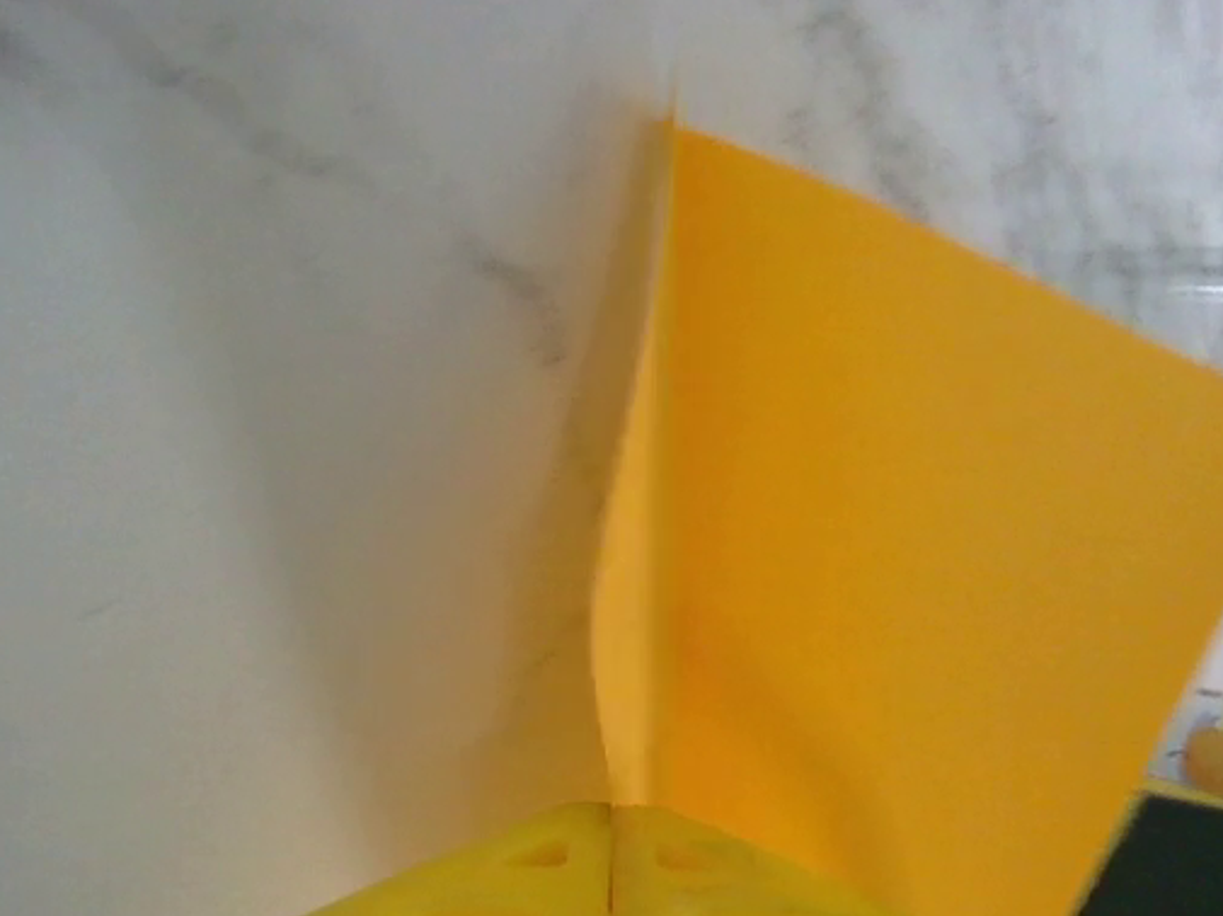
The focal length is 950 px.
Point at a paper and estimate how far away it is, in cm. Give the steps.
Pixel: (936, 529)
Edges: (625, 445), (1177, 695)
Size in pixels = sqrt((1177 - 625)^2 + (695 - 445)^2) = 606 px
Actual size: about 6.9 cm
Depth = focal length * actual size / size in pixels = 950 * 6.9 / 606 = 10.8 cm
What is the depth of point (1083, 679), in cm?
10.5
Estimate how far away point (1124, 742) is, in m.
0.11
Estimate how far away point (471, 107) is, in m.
0.09
